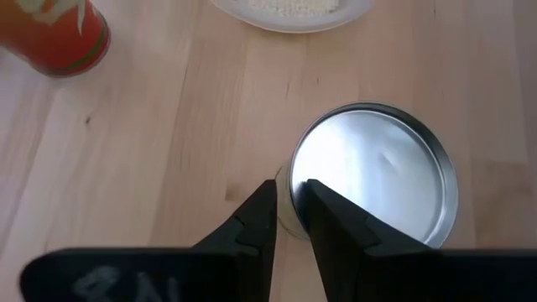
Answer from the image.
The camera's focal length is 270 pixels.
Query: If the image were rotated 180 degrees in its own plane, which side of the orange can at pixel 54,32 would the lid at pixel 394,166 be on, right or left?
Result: left
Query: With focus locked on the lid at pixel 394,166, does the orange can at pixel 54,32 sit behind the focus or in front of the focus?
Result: behind the focus
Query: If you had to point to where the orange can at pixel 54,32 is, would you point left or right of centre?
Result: left
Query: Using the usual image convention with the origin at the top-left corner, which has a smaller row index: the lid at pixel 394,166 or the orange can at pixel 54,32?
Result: the orange can
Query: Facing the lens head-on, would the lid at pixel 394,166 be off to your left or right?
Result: left
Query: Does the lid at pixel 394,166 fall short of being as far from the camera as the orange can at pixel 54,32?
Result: yes
